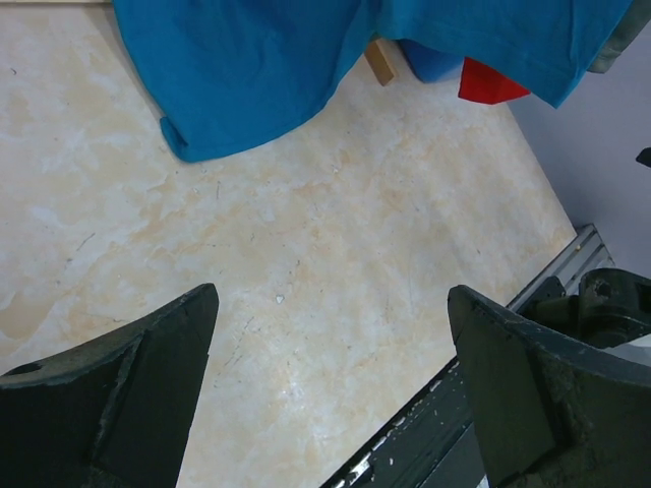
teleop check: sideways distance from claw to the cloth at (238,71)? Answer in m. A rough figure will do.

0.10 m to the left

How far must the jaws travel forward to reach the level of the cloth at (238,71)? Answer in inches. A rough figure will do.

13 in

